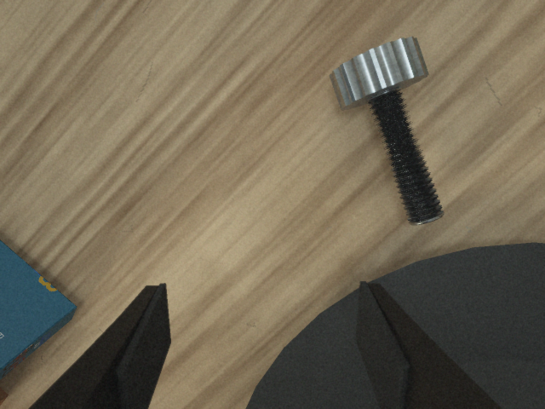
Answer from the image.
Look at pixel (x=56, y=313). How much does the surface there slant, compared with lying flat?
approximately 61°

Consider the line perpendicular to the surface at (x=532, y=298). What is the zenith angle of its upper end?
approximately 12°

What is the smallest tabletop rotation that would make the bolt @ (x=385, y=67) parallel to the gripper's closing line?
approximately 70°

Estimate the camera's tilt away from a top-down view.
approximately 10°

